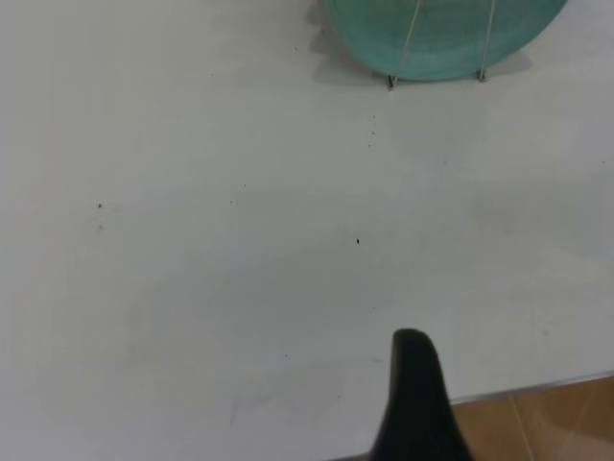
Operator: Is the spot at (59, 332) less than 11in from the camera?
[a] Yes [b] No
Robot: [b] No
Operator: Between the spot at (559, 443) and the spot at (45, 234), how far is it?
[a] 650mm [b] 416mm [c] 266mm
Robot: [b] 416mm
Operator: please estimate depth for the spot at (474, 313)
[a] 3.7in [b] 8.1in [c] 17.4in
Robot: [c] 17.4in
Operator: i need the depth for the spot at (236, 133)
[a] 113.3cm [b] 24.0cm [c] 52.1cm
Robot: [c] 52.1cm
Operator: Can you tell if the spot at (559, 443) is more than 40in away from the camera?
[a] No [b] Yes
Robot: [a] No
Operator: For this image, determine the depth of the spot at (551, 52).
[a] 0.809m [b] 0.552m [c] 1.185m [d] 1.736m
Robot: [b] 0.552m
